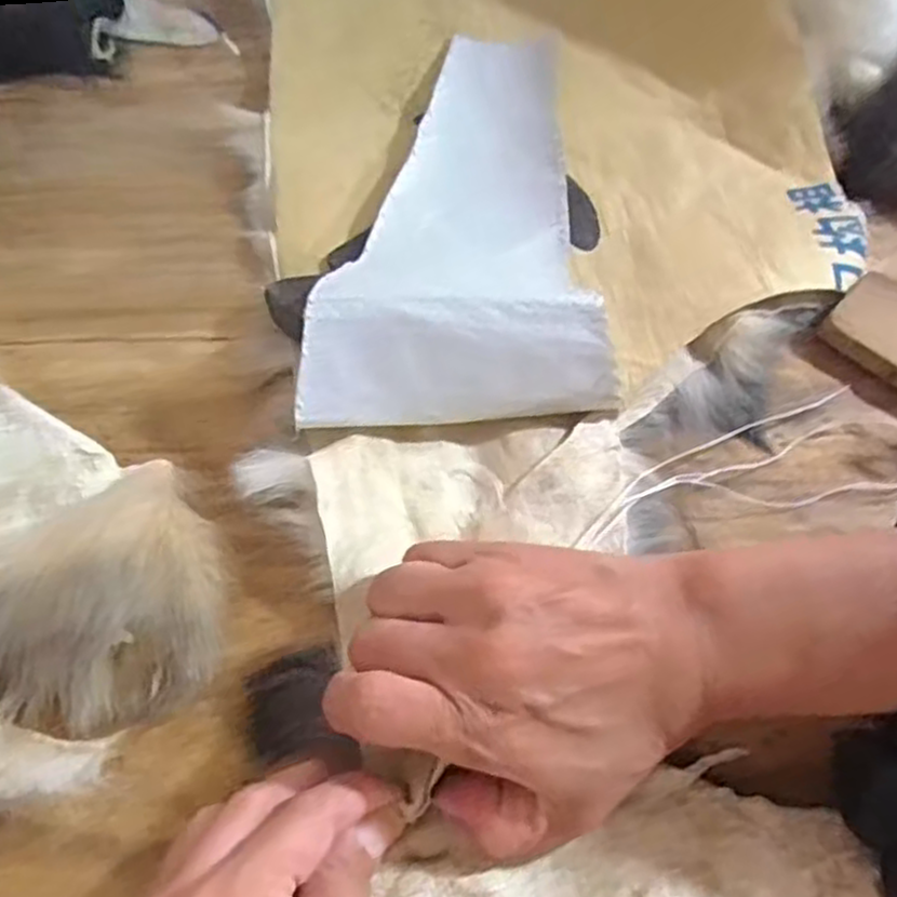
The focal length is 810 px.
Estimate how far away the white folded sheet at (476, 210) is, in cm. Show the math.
Endpoints: (456, 37), (456, 424)
True size ~ 17.3 cm
Size in pixels = 424 - 37 = 387 px
Distance from the camera = focal length * true size / size in pixels = 810 * 17.3 / 387 = 36.2 cm
